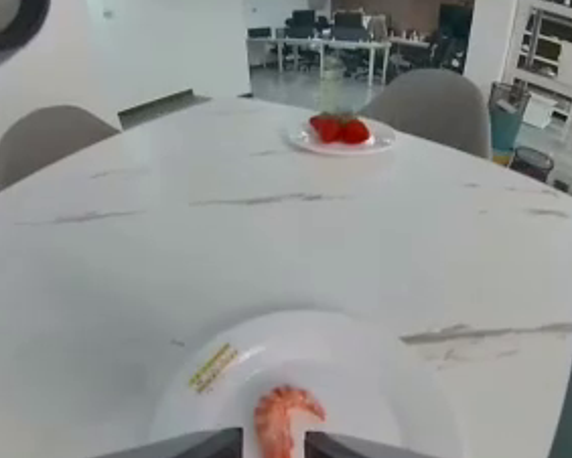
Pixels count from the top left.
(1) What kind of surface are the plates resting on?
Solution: A white marble-patterned table
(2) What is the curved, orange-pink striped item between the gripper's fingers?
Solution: It is a shrimp.
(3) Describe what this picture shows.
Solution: A gripper is over a white plate holding a shrimp, with a plate of red strawberries farther back on a marbled table in an office.
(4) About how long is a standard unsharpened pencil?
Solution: About 19 cm (7.5 inches)
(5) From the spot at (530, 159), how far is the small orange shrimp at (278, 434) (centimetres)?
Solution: 198.7
